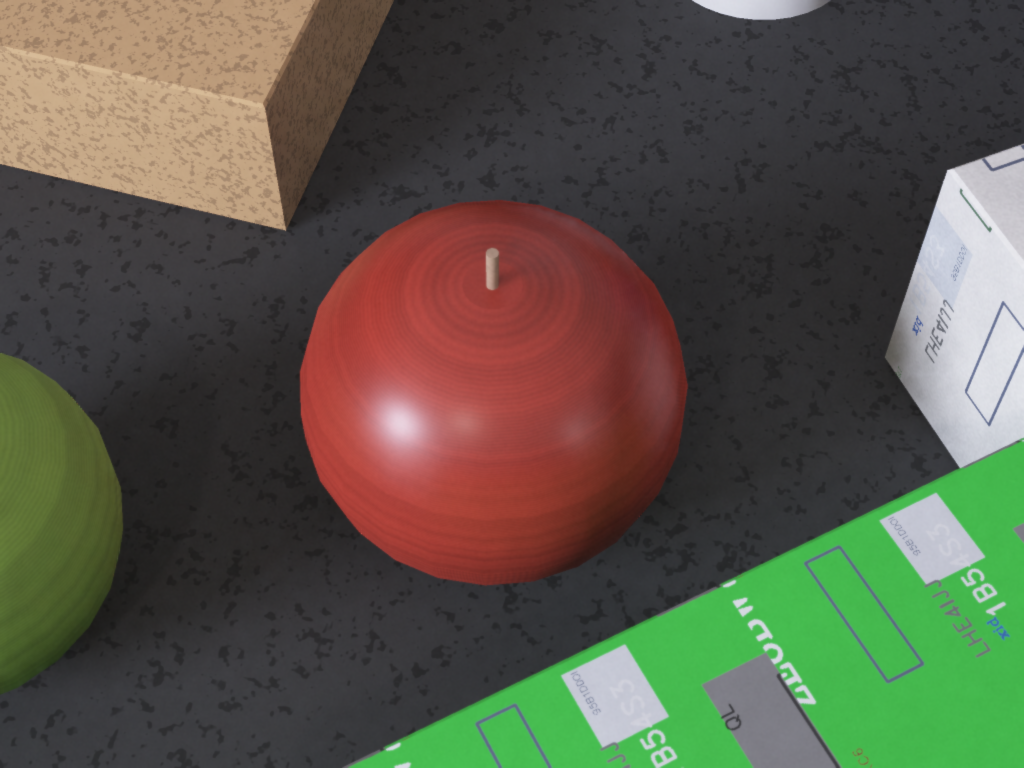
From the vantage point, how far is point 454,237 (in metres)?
0.341

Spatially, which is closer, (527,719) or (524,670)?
(527,719)

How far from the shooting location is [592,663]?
0.299 metres

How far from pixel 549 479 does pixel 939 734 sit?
88 millimetres

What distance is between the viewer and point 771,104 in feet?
1.525

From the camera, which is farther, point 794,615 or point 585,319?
point 585,319

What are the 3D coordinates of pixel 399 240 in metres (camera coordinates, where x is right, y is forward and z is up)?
(-0.024, 0.346, 0.030)

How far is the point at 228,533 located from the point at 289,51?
120mm

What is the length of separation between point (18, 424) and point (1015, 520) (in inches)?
7.67

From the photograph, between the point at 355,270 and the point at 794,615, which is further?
the point at 355,270

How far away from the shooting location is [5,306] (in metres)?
0.424

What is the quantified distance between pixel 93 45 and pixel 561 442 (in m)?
0.170

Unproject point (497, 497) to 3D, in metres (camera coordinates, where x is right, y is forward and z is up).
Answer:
(-0.003, 0.328, -0.022)

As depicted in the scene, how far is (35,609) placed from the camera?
32.6cm

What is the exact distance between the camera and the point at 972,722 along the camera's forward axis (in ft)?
0.960

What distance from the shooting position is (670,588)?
14.98 inches

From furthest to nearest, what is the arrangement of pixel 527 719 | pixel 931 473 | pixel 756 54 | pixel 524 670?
pixel 756 54, pixel 931 473, pixel 524 670, pixel 527 719

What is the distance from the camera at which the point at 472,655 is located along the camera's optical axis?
0.371 metres

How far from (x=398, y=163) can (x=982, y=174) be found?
0.164m

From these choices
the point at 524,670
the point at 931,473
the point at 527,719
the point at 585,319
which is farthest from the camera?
the point at 931,473

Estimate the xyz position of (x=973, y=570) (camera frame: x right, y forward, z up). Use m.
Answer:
(0.086, 0.309, -0.035)

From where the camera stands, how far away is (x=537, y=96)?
0.466m

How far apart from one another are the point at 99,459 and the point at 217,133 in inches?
4.10
